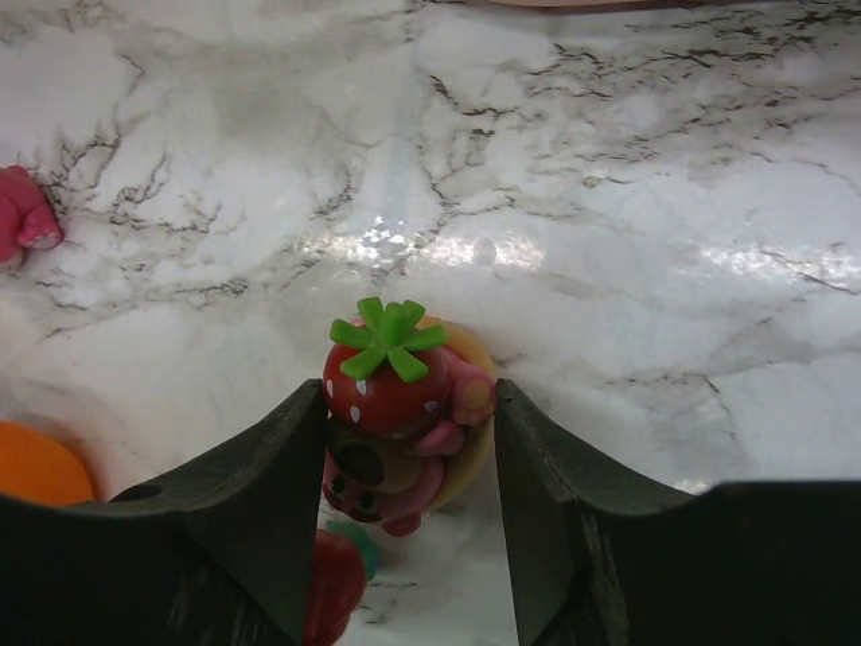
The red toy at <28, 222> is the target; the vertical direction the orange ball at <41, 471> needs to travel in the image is up.
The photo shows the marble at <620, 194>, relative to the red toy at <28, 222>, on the right.
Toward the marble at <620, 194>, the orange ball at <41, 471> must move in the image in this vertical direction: up.
